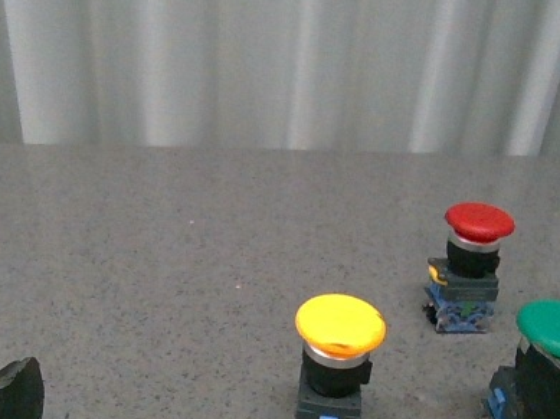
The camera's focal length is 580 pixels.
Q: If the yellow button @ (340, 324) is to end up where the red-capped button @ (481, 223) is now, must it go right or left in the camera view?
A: Right.
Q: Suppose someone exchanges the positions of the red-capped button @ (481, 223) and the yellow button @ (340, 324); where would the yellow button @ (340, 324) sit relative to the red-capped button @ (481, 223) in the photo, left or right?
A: Right.
